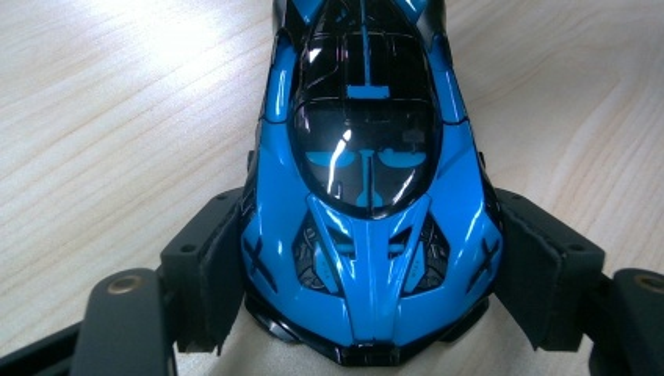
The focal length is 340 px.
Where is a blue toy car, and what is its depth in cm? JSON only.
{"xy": [371, 238], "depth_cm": 7.7}
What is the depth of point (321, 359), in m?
0.09
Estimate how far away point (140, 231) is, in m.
0.11
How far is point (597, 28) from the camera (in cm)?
16.4
